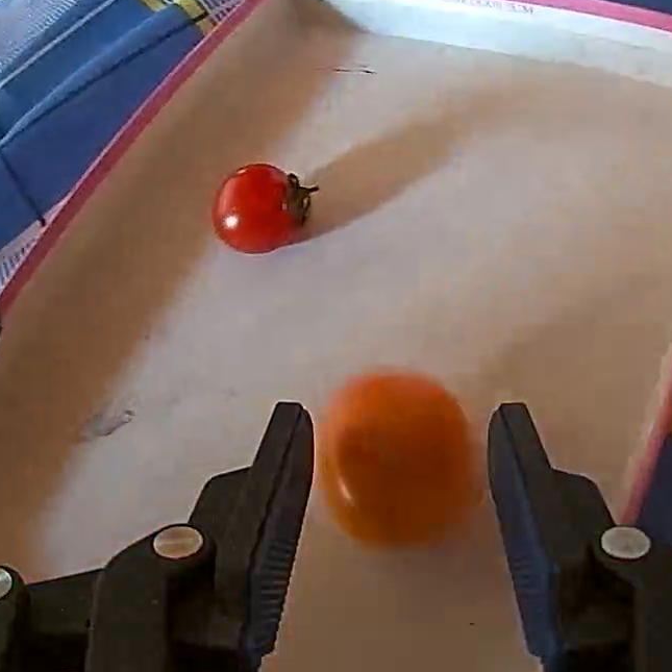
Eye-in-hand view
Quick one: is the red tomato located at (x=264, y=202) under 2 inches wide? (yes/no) Yes
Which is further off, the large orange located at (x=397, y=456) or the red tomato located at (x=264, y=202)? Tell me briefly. The red tomato is the farther one.
